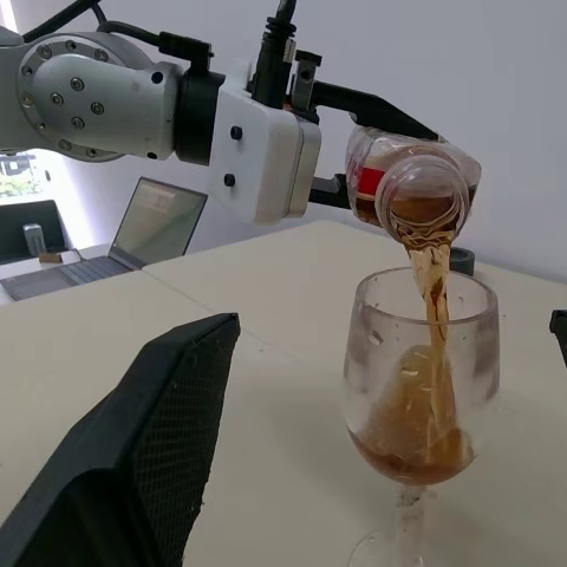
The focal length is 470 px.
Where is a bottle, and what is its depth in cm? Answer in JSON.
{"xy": [411, 186], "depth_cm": 19.3}
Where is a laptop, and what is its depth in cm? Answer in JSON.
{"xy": [162, 215], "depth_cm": 99.1}
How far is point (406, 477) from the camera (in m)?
0.207
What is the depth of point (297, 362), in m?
0.437
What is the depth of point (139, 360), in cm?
7.3
